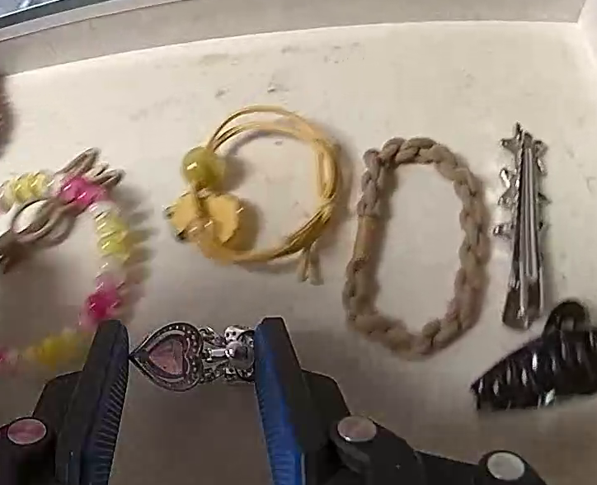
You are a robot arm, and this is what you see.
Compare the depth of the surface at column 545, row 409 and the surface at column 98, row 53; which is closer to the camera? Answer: surface at column 545, row 409
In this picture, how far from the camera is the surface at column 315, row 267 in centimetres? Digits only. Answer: 14.3
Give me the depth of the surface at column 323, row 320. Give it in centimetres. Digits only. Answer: 13.7
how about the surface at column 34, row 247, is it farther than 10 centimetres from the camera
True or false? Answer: true
